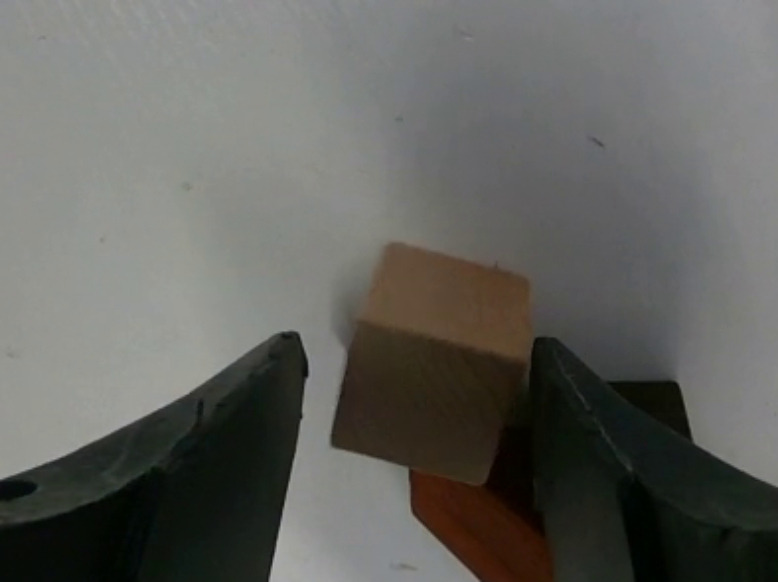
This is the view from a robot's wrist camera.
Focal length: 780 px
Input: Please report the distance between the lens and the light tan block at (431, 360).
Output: 13.2 centimeters
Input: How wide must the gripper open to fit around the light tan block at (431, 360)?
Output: 3.1 centimeters
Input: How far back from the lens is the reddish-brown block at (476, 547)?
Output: 16.0 centimeters
